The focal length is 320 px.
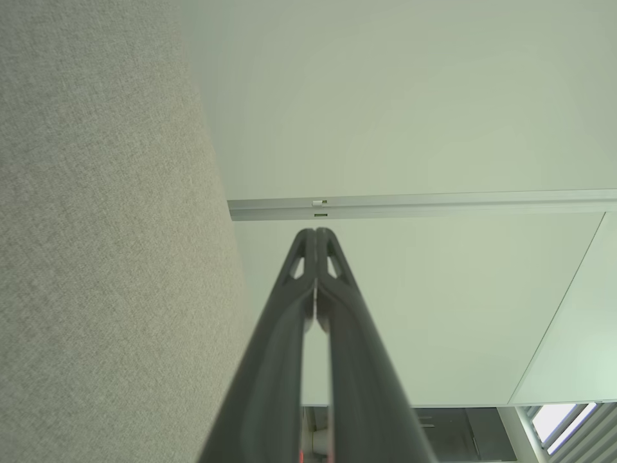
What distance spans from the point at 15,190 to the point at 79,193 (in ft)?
0.119

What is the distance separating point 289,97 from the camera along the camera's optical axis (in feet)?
2.127

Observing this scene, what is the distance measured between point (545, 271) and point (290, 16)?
2.877 feet

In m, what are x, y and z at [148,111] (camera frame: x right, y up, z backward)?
(-0.125, 0.094, -0.238)

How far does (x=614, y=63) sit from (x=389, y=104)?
41.8cm

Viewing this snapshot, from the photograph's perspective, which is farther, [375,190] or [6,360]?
[375,190]

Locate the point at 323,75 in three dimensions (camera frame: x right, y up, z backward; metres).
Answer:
(0.031, 0.314, -0.620)

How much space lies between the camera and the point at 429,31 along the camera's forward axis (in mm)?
564

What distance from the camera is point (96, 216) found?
18.6cm

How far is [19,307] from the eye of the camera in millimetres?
141

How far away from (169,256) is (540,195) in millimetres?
795

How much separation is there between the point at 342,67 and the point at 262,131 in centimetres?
21.4

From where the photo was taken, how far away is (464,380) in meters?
1.137

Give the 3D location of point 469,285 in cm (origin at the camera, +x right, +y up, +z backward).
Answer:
(45.4, -15.1, -88.8)

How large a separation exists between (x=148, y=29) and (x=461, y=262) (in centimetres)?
85.0

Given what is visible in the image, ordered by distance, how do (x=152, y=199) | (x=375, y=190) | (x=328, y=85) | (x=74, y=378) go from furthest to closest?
(x=375, y=190)
(x=328, y=85)
(x=152, y=199)
(x=74, y=378)

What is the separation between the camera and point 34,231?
147 millimetres

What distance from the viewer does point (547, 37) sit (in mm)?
544

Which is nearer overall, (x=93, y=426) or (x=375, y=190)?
(x=93, y=426)

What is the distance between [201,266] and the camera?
0.330 m

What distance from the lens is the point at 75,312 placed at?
172 mm

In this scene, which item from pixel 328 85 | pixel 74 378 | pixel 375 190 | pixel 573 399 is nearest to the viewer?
pixel 74 378

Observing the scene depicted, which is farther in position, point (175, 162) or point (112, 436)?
point (175, 162)
